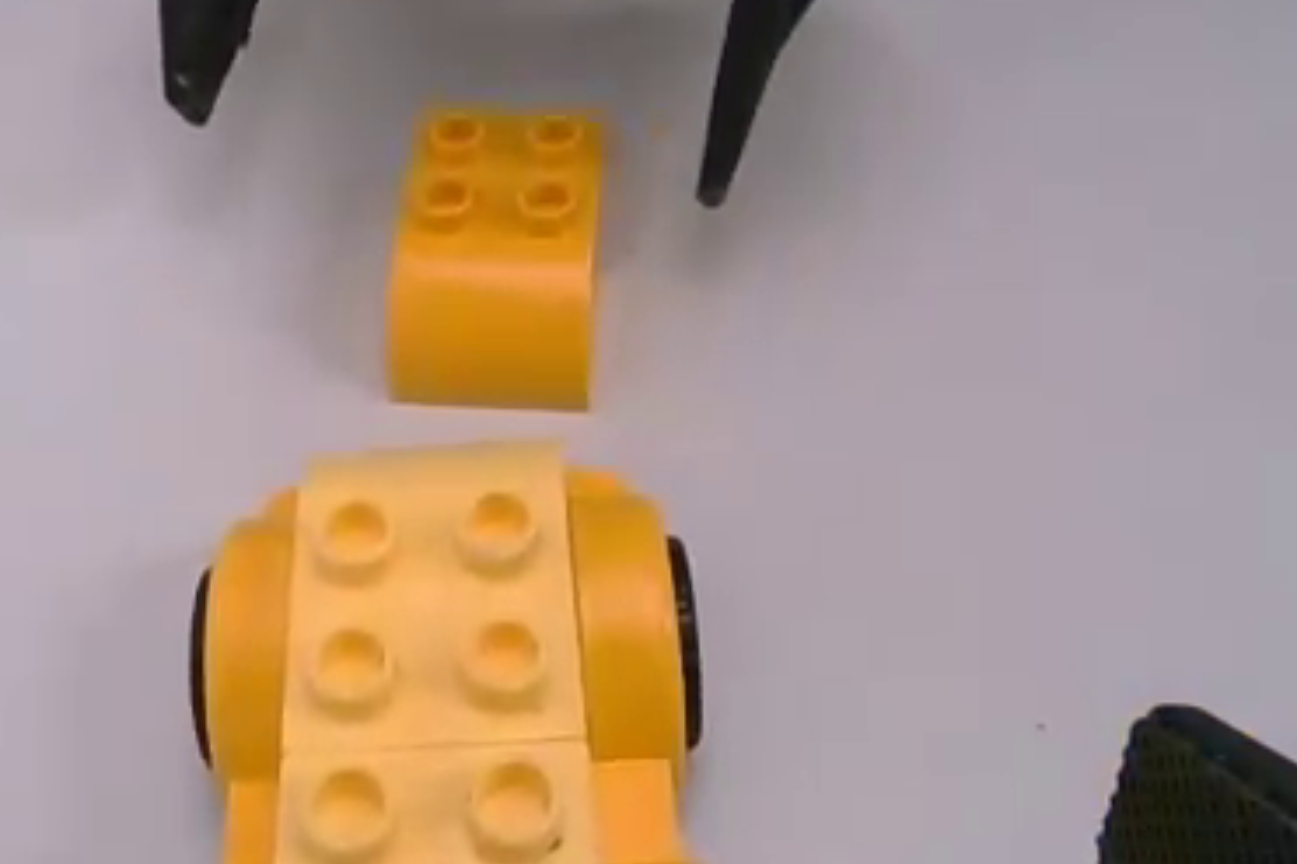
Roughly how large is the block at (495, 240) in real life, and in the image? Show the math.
Real span ≈ 5.1 cm
Edge pixels: (489, 408), (501, 114)
Span in the image = √((501 − 489)² + (408 − 114)²) = 294 px
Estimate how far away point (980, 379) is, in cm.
21.6
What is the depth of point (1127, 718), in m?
0.18
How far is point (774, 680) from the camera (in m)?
0.18
